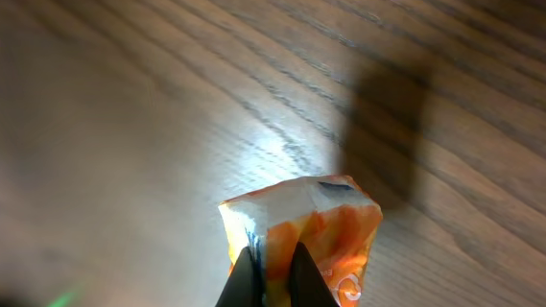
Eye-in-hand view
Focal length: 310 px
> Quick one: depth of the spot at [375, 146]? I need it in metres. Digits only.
0.14
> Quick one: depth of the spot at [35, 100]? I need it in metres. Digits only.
0.21
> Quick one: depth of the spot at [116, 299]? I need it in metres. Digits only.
0.27
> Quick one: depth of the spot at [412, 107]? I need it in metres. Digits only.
0.13
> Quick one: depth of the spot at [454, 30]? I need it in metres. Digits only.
0.12
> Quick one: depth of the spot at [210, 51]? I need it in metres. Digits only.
0.15
